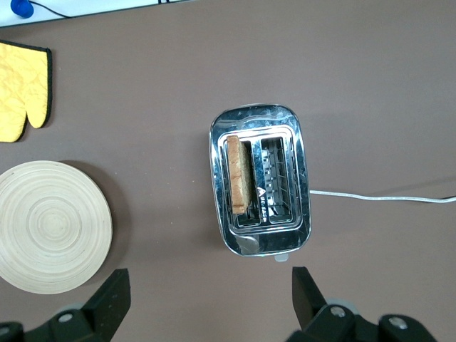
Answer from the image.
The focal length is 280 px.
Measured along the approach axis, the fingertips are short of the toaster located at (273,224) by 281 millimeters.
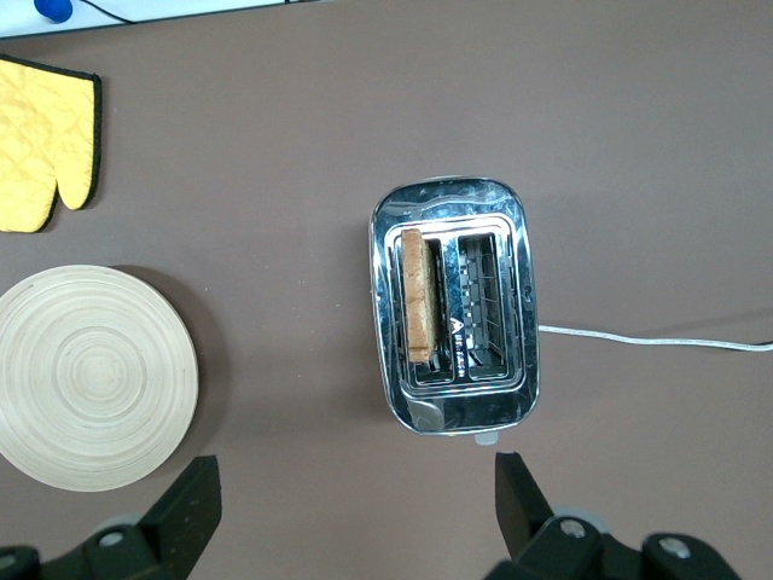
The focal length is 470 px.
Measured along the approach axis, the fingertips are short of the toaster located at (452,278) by 285 millimeters.
